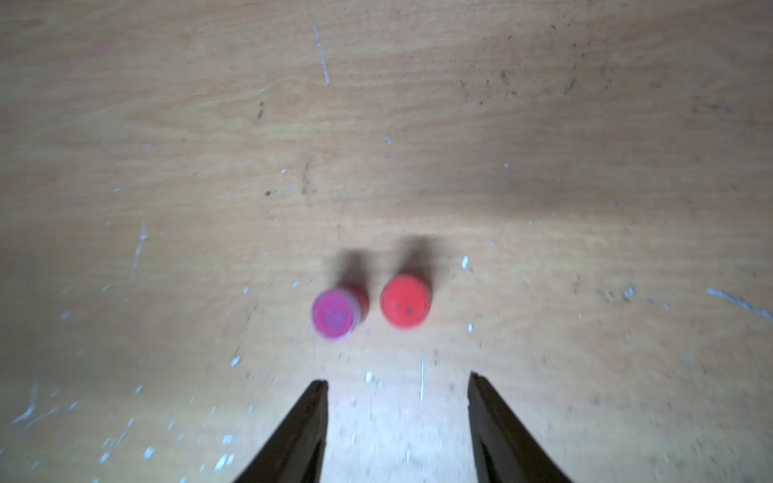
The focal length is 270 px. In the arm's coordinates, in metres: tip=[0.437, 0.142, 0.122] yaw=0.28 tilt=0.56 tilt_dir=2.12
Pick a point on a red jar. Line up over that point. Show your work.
Red jar: at (405, 302)
Going straight down, the gripper lands at: (416, 322)
Gap right in the image: about -0.004 m
Gap up in the image: about 0.019 m
Image right, in the arm's axes = (cos(yaw), sin(yaw)) = (cos(0.28), sin(0.28)) = (0.961, 0.276)
Image up, in the arm's axes = (-sin(yaw), cos(yaw)) = (-0.276, 0.961)
Move = gap right * image right + gap up * image up = -0.004 * (0.961, 0.276) + 0.019 * (-0.276, 0.961) = (-0.009, 0.017) m
New position = tip + move = (0.437, 0.142) + (-0.009, 0.017) = (0.428, 0.159) m
Length of the move = sqrt((-0.009)^2 + 0.017^2) = 0.019 m
Lined up to begin with (within 0.02 m)? 0.019 < 0.02, so yes
